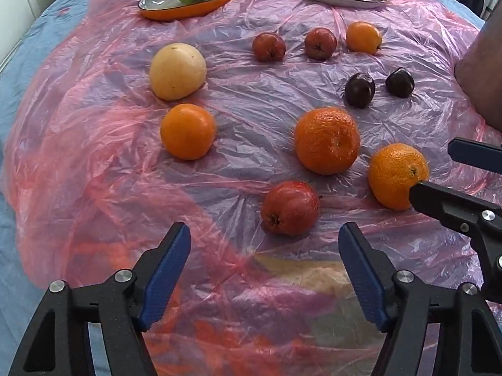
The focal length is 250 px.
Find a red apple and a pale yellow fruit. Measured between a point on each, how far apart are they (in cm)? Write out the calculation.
Red apple: at (291, 206), depth ≈ 13.2 cm
Pale yellow fruit: at (179, 69), depth ≈ 18.2 cm
Offset in the image plane ≈ 12.8 cm
Depth offset = 18.2 - 13.2 = 5.0 cm
Distance = √(offset in the image plane² + depth offset²) = √(12.8² + 5.0²) = 13.7 cm
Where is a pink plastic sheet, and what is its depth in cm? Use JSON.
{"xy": [264, 321], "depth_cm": 11.2}
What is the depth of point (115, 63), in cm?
20.8
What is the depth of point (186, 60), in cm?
18.4
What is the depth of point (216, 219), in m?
0.140
